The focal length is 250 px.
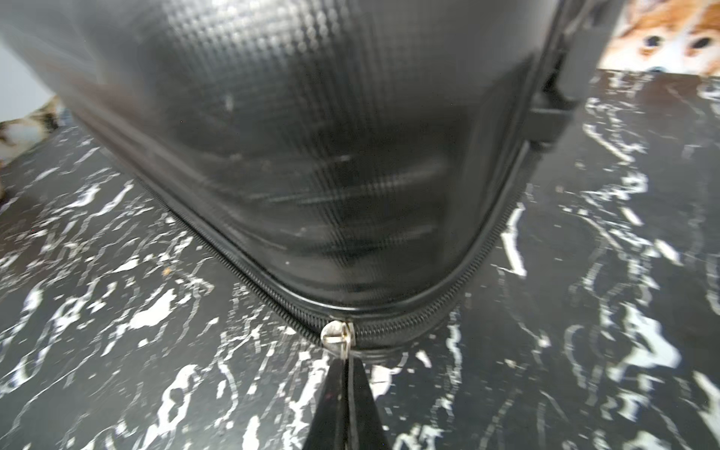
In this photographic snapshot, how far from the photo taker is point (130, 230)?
0.301 metres

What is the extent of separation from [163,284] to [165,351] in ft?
0.213

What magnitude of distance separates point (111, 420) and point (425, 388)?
0.785ft

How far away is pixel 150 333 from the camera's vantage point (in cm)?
22.7

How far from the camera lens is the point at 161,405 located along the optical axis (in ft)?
0.636

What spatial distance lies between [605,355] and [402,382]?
0.142 metres

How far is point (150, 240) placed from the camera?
28.7 centimetres

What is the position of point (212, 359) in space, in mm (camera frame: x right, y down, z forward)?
(-113, 100, 207)

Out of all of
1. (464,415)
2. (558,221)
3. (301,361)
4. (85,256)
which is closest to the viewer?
(464,415)

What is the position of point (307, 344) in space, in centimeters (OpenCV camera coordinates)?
(-3.4, 8.7, 20.4)

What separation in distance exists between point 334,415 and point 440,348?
0.486ft

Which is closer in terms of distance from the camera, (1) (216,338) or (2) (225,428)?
(2) (225,428)

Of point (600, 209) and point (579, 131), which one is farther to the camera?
point (579, 131)

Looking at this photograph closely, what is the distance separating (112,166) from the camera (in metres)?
0.381

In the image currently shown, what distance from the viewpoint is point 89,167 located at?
0.385 m

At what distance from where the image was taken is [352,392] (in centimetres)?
7.4

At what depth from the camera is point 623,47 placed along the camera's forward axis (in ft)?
1.150

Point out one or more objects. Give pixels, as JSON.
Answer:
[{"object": "zippers", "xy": [393, 325]}]
